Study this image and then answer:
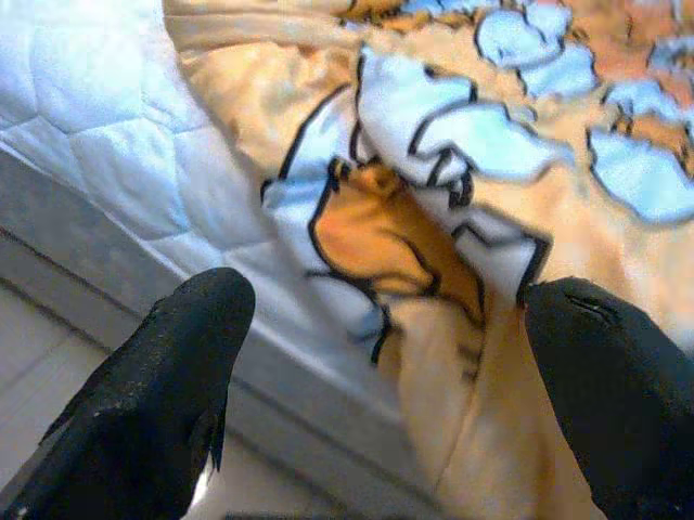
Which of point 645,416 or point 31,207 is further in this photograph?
point 31,207

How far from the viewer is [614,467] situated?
0.234 ft

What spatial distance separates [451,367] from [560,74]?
369mm

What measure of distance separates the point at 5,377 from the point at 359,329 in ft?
2.526

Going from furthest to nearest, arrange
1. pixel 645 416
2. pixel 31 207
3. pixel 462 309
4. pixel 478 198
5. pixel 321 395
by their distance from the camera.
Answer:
pixel 31 207, pixel 321 395, pixel 462 309, pixel 478 198, pixel 645 416

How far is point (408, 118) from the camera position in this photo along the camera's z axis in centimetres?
29.3

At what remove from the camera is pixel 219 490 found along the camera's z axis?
0.712 meters

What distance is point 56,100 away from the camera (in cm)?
40.5

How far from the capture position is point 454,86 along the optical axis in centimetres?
30.4

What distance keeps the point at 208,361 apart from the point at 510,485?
0.262 meters

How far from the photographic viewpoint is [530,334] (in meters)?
0.100

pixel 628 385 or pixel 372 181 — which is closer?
pixel 628 385

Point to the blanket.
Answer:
(422,216)

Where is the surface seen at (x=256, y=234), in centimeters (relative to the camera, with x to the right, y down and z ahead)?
(-7.8, -2.3, 35.6)

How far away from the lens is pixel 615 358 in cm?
7.2

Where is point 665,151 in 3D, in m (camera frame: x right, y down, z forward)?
(0.290, -0.104, 0.408)

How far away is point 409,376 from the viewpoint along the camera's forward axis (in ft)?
0.951

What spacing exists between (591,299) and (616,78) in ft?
1.700
